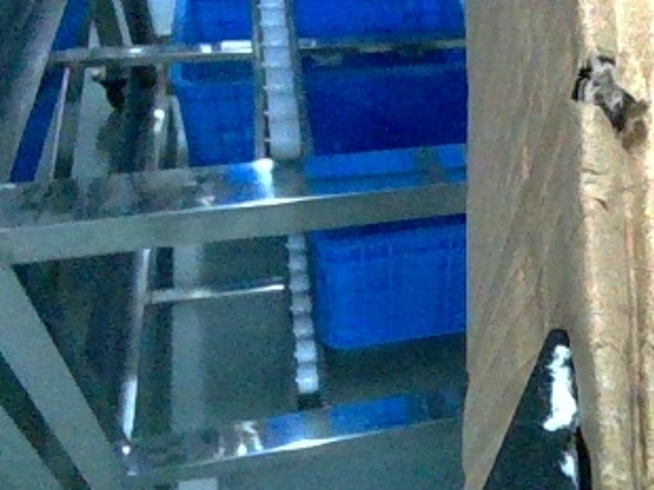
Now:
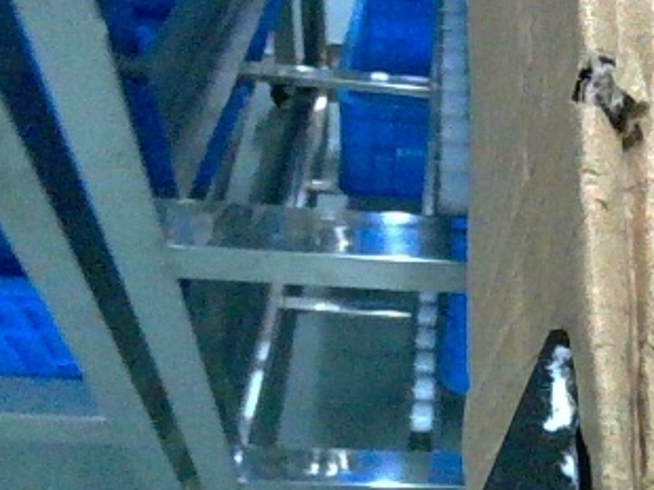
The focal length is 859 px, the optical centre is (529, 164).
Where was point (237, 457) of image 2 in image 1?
[123, 451]
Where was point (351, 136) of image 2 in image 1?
[194, 121]
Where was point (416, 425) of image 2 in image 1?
[303, 388]
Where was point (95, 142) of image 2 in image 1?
out of view
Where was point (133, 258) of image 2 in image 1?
out of view
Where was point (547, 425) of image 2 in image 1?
on the gripper
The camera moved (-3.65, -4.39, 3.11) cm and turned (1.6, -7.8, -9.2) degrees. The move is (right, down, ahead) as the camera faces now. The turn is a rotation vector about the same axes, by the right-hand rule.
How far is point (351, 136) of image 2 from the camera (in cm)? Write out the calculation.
Same point in image 1: (194, 121)
Lens distortion: small
Corrected for the turn = (194, 121) rotated by (-1.6, 7.8, 9.2) degrees = (331, 105)
Disparity in y = 105 - 136 = -31 px
Pixels from centre = 105 - 164 = -59 px
Depth = (focal length * move down - pixels from centre * move ahead) / disparity = (859 * (-4.39) - (-59) * 3.11) / (-31) = (-3771.01 - (-183.49)) / (-31) = -3587.52 / (-31) = 115.7 cm
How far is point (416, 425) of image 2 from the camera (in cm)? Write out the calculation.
Same point in image 1: (303, 388)
Lens distortion: small
Corrected for the turn = (303, 388) rotated by (-1.6, 7.8, 9.2) degrees = (389, 378)
Disparity in y = 378 - 425 = -47 px
Pixels from centre = 378 - 164 = 214 px
Depth = (focal length * move down - pixels from centre * move ahead) / disparity = (859 * (-4.39) - 214 * 3.11) / (-47) = (-3771.01 - 665.54) / (-47) = -4436.55 / (-47) = 94.4 cm
